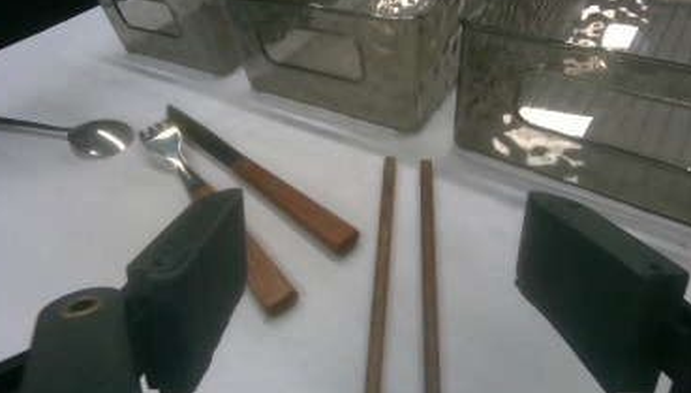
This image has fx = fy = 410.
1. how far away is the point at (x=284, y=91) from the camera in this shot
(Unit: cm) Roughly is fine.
30
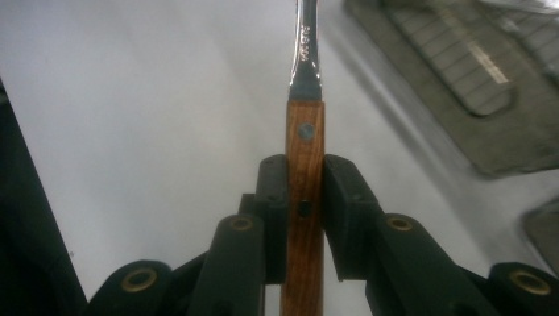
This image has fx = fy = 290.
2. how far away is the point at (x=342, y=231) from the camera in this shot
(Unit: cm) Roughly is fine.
7
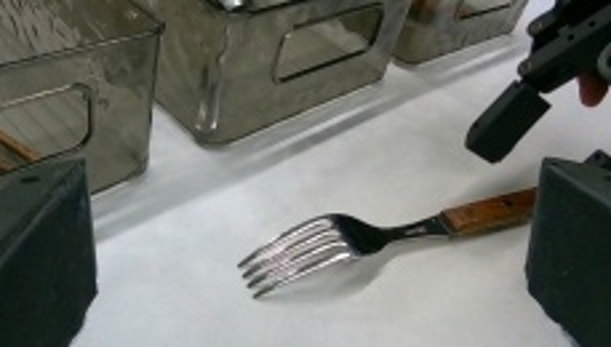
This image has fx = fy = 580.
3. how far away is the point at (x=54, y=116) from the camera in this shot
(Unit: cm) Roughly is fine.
28
